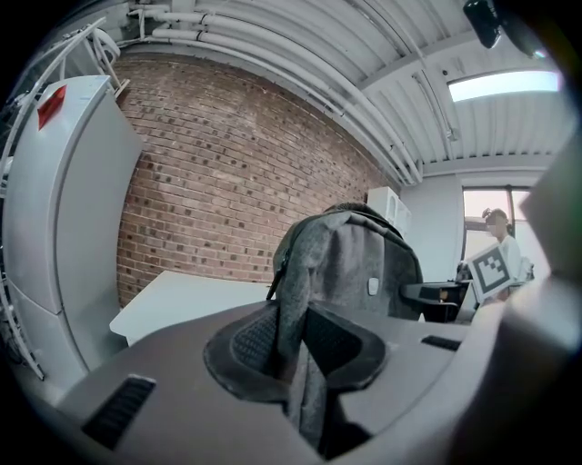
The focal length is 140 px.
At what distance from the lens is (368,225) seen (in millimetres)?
158

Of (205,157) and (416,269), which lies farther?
(205,157)

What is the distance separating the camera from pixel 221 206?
86.3cm

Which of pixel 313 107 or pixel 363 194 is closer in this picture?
pixel 313 107

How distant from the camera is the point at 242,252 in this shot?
95.3 centimetres

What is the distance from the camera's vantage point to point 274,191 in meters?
1.037

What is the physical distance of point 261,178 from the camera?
3.220 feet

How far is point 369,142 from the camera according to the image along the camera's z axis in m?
1.458

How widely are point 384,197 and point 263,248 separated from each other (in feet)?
4.679

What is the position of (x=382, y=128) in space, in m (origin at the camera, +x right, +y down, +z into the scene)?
(1.108, -1.259, 1.241)

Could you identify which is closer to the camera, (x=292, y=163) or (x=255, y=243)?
(x=255, y=243)

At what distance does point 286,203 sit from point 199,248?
72.4cm

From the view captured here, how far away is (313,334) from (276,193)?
40.97 inches

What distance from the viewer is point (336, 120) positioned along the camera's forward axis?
52.23 inches

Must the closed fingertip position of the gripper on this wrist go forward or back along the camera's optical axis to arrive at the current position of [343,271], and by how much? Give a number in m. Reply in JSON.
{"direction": "forward", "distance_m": 0.033}

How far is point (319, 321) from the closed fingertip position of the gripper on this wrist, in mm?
30

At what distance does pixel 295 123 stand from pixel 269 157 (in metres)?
0.485

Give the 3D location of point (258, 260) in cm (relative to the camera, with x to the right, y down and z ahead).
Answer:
(-24.2, 21.2, 101.3)

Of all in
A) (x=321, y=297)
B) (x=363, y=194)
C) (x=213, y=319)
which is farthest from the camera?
(x=363, y=194)

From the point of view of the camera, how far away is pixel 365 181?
5.302 feet

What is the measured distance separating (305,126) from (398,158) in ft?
4.941

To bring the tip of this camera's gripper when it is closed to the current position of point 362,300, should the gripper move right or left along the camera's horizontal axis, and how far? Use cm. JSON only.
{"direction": "right", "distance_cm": 8.1}

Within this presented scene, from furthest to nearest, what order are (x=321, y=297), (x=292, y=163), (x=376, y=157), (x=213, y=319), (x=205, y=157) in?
(x=376, y=157), (x=292, y=163), (x=205, y=157), (x=321, y=297), (x=213, y=319)

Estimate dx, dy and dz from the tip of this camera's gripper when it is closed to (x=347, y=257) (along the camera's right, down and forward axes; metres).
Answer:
(0.056, -0.025, 0.035)

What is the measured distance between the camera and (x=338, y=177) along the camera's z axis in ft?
4.500

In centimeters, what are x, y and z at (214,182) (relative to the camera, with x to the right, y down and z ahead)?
(-51.5, -33.9, 82.6)

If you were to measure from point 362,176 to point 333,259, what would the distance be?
184.7cm
